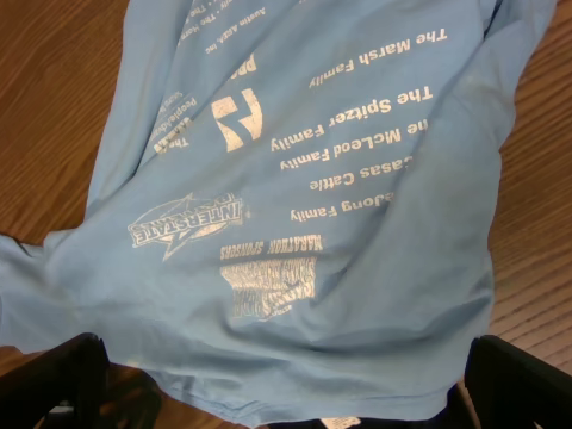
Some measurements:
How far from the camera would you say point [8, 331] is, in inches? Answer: It's about 17.2 in away.
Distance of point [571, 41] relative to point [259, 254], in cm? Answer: Roughly 27.0 cm.
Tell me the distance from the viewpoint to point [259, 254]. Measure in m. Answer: Close to 0.334 m.
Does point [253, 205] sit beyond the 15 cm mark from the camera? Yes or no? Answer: Yes
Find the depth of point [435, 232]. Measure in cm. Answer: Depth: 27.8 cm.
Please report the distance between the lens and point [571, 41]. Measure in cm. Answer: Looks like 25.1 cm.
